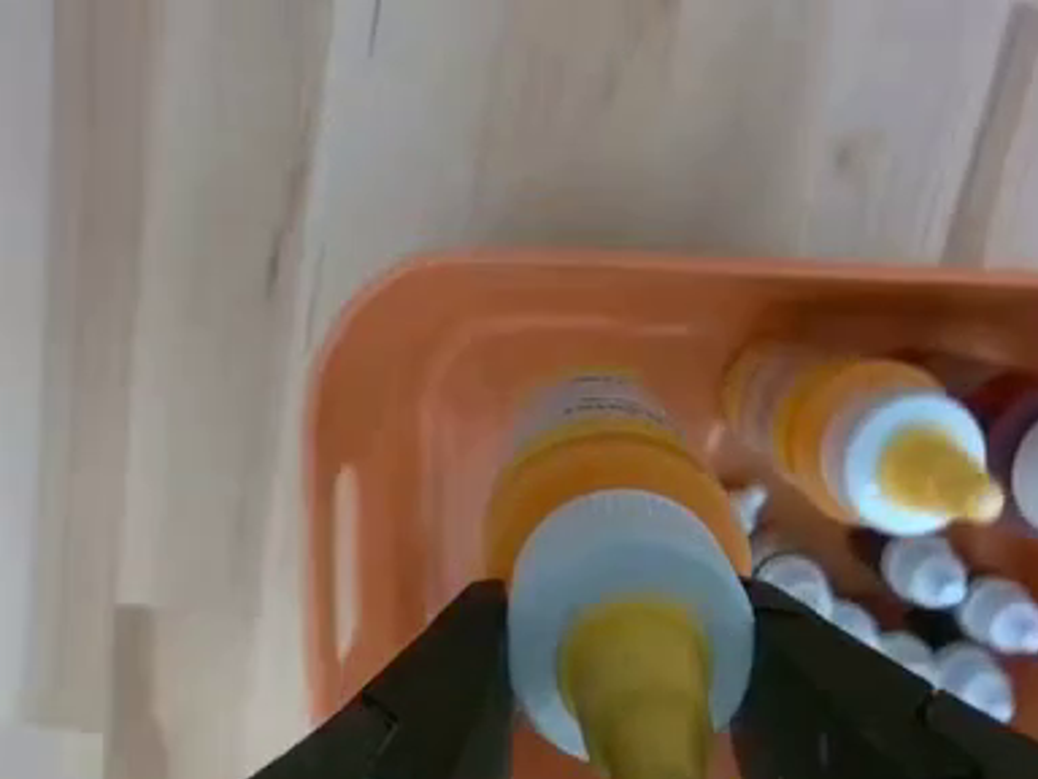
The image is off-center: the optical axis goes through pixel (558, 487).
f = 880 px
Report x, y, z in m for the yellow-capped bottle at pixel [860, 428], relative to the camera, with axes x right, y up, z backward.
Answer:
(0.066, 0.011, -0.188)
